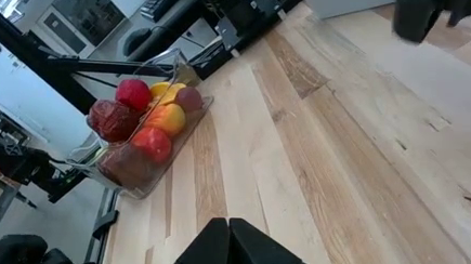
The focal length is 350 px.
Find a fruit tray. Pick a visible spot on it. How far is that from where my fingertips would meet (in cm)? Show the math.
Where the fingertips would meet: pixel (228, 232), depth ≈ 10.9 cm
Fruit tray: pixel (146, 131), depth ≈ 58.7 cm
Forward = object depth - fingertip depth = 58.7 - 10.9 = 47.8 cm
Right of the fingertips ≈ -8.9 cm
Down from the fingertips ≈ -8.7 cm
Straight-line distance = sqrt(forward^2 + right^2 + down^2) = sqrt(47.8^2 + (-8.9)^2 + (-8.7)^2) = 49.4 cm
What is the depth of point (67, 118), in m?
4.292
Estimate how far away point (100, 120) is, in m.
0.601
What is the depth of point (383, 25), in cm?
42.0
